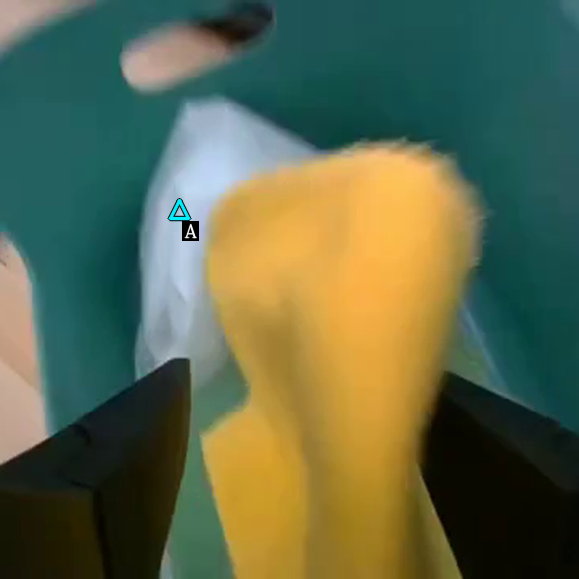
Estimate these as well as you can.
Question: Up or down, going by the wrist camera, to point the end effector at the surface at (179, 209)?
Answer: up

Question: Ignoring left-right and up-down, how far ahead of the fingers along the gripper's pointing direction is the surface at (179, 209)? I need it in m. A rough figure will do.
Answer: 0.09 m

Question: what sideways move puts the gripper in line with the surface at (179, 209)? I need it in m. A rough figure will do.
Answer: left: 0.04 m

